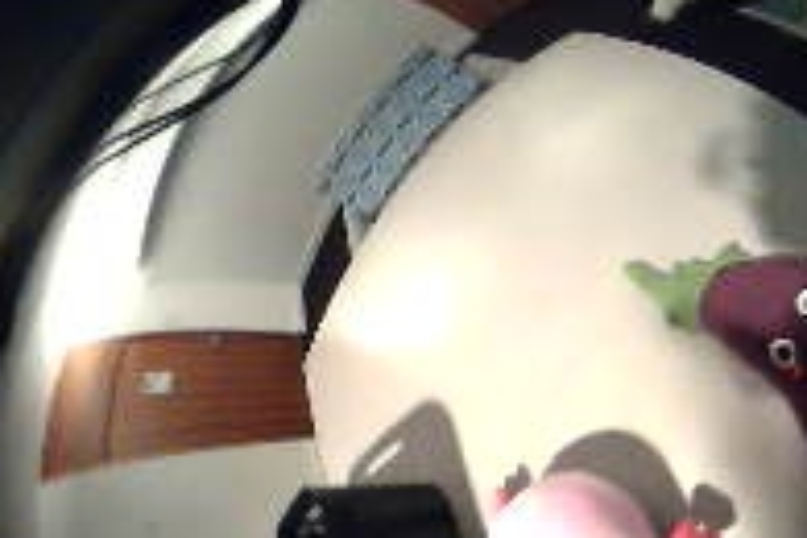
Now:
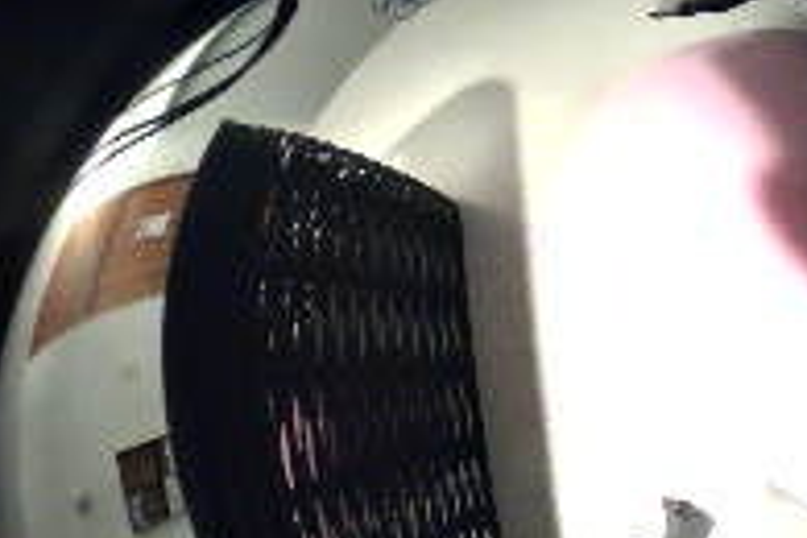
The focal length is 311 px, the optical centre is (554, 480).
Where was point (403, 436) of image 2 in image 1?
out of view
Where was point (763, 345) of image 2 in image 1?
out of view
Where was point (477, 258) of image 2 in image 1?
[460, 524]
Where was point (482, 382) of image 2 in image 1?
out of view
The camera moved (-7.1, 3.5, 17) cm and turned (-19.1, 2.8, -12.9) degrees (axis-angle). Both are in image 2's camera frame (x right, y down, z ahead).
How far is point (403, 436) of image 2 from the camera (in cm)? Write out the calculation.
In image 1: out of view, so can't triangulate
Estimated depth ≈ 12.5 cm
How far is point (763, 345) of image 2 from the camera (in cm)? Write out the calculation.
In image 1: out of view, so can't triangulate
Estimated depth ≈ 9.2 cm
